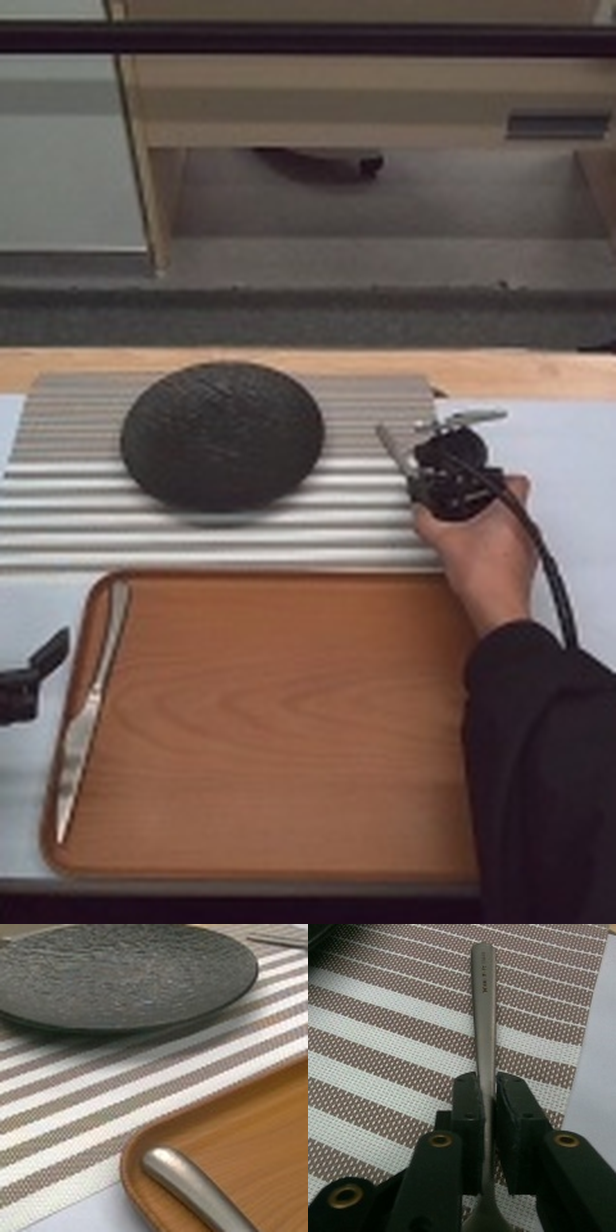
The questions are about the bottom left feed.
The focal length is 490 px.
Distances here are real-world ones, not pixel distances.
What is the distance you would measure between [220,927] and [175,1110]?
32.8 cm

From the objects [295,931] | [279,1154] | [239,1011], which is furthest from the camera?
[295,931]

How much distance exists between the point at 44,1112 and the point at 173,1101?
68 mm

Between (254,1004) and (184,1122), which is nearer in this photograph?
(184,1122)

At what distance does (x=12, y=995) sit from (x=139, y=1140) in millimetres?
173

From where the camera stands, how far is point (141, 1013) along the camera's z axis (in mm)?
330

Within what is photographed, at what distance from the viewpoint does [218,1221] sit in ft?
0.614

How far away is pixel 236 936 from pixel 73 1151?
0.326m

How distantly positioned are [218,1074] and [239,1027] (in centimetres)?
6.0

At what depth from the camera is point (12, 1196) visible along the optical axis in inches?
8.08

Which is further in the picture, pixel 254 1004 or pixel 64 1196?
pixel 254 1004

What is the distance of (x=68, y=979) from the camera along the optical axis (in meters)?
0.376

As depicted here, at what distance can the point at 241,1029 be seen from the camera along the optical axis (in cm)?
32.5

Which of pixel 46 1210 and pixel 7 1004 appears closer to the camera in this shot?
pixel 46 1210

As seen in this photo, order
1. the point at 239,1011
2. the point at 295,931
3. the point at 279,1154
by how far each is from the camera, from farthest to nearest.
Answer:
the point at 295,931
the point at 239,1011
the point at 279,1154

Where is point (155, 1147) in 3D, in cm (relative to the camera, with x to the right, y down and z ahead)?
(0.0, 3.1, 22.4)

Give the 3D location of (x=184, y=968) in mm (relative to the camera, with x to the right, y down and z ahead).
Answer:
(23, -86, 388)

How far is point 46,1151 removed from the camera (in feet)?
0.748

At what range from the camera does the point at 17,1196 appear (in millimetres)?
205

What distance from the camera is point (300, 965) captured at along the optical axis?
1.362 feet

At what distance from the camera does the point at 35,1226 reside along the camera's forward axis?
193 mm

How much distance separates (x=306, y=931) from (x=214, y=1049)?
0.816 feet

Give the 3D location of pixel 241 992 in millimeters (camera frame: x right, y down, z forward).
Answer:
(55, -54, 318)
